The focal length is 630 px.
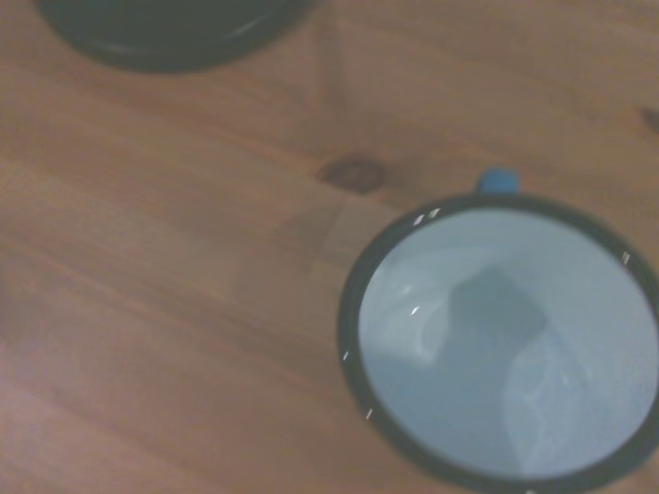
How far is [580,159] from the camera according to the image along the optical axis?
281 mm

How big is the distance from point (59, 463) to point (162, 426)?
0.04 metres

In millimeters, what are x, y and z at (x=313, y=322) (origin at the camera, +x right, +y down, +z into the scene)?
(-6, 30, 261)

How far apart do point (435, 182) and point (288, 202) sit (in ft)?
0.22

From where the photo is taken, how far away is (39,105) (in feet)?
1.02

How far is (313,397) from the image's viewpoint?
0.818ft

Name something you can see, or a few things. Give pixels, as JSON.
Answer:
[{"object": "mug", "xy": [509, 334]}]

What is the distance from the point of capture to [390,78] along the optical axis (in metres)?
0.30

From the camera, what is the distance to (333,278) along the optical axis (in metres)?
0.27

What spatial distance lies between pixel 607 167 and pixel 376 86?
110mm

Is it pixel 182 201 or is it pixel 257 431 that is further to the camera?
pixel 182 201

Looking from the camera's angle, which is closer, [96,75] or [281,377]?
[281,377]

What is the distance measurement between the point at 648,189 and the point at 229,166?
18.4 cm

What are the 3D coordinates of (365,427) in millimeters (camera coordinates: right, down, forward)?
(14, 69, 244)

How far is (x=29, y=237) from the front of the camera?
286 mm

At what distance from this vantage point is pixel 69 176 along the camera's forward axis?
0.30 m

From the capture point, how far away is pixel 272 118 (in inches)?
11.84
